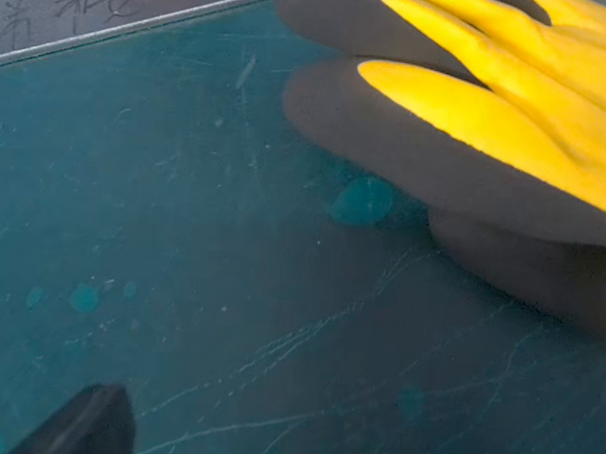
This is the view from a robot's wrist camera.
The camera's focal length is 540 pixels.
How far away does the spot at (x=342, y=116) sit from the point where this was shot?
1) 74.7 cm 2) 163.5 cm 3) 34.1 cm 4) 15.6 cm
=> 4
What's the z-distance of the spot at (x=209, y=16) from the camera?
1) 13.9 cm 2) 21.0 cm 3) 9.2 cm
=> 2
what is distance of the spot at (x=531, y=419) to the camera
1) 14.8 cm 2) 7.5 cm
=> 1
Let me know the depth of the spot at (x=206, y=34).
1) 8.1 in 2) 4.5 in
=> 1
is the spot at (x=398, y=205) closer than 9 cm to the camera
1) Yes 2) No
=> 2
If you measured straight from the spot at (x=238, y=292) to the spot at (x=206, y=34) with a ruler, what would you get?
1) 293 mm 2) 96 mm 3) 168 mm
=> 2
